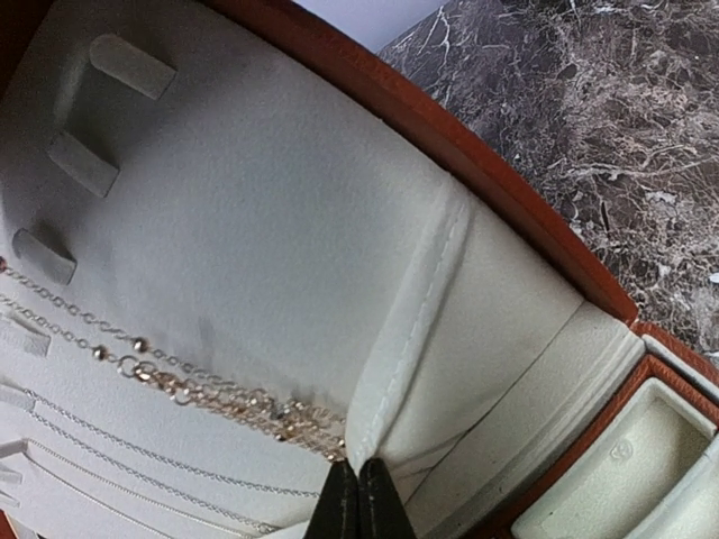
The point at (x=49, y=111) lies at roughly 0.064m from the camera.
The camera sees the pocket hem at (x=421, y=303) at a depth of 0.090m.
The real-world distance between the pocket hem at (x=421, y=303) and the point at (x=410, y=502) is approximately 0.064m.
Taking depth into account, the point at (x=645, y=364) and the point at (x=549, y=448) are 0.032m apart.
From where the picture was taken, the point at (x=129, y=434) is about 0.097m away.
